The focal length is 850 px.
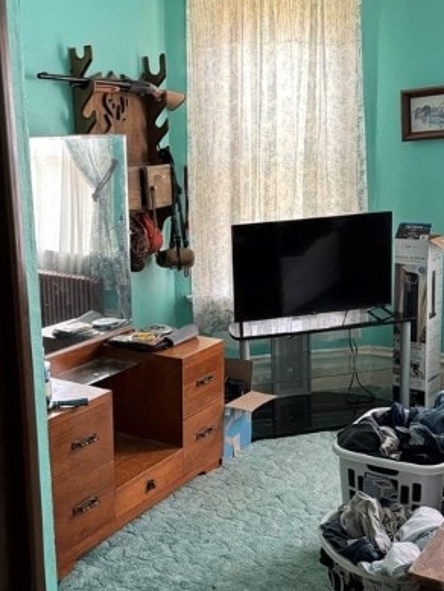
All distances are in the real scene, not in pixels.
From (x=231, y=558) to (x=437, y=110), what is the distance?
2.65 metres

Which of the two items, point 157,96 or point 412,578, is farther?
point 157,96

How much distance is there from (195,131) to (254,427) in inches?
61.6

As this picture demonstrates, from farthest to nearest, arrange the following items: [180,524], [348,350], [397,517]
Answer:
[348,350]
[180,524]
[397,517]

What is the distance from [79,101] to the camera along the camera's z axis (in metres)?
3.62

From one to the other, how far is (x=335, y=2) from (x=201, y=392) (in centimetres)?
223

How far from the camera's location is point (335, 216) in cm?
425

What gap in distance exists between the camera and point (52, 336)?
3360 millimetres

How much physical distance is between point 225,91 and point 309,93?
45cm

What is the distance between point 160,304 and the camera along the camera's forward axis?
172 inches

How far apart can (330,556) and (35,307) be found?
1152 millimetres

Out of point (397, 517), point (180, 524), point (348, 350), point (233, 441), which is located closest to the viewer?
point (397, 517)

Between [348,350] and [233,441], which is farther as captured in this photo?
[348,350]

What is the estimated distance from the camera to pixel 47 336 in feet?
11.0

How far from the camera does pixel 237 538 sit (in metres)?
3.15

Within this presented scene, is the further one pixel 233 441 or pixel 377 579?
pixel 233 441

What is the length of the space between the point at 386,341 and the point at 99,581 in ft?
8.43

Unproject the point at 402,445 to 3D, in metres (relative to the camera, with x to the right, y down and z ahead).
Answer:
(0.63, 0.53, 3.01)

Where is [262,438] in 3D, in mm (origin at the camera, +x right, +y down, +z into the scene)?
(194, 700, 4169)

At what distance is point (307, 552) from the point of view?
3.05m

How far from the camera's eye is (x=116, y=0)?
3.93 metres

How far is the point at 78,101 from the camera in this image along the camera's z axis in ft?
11.9

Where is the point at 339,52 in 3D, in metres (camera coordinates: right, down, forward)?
(0.62, -1.28, 4.53)
